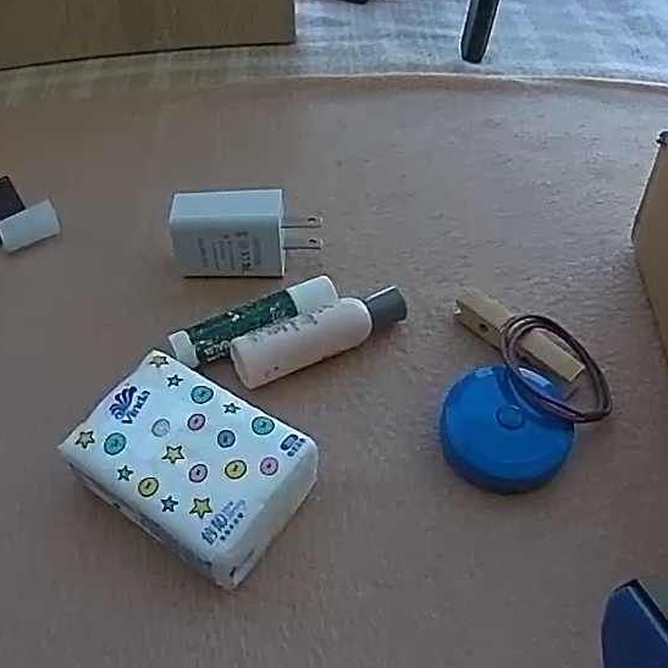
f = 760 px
If the robot pushed the blue round lid sideways toward the white charger, would it push to the right or left, as seen by the camera?
left
Splitting the image with a vertical line between the blue round lid and the white charger, is the white charger in the right or left part?
left
If this photo were rotated 90 degrees counterclockwise, would the tissue pack be above or below the clothespin?
below
To approach the clothespin, should a gripper at the image's centre head right or left in the picture?
right
